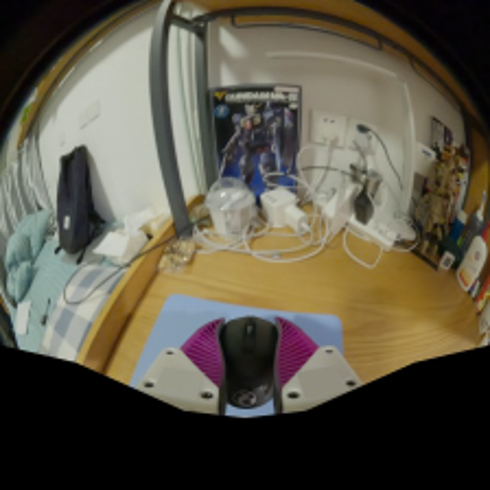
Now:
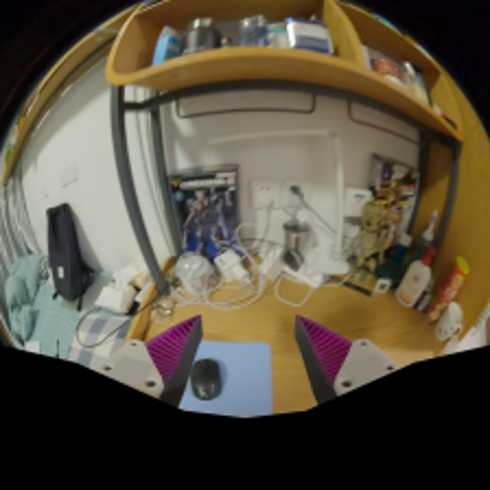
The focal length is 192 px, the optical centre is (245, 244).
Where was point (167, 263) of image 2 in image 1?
[194, 200]
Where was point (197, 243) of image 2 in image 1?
[239, 174]
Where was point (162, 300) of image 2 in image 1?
[180, 243]
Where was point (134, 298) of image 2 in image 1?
[145, 247]
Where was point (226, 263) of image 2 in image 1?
[277, 200]
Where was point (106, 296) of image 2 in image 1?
[109, 242]
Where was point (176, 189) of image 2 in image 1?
[219, 102]
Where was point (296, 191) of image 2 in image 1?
[364, 131]
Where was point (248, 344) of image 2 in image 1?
[308, 316]
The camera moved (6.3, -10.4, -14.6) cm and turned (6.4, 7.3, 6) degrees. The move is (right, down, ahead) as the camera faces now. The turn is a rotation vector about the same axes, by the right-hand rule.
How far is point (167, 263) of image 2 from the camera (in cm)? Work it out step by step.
In image 1: (194, 200)
Lens distortion: too large to triangulate
Estimated depth: about 59.7 cm
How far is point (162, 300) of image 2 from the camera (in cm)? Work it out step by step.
In image 1: (180, 243)
Lens distortion: too large to triangulate
Estimated depth: about 48.1 cm
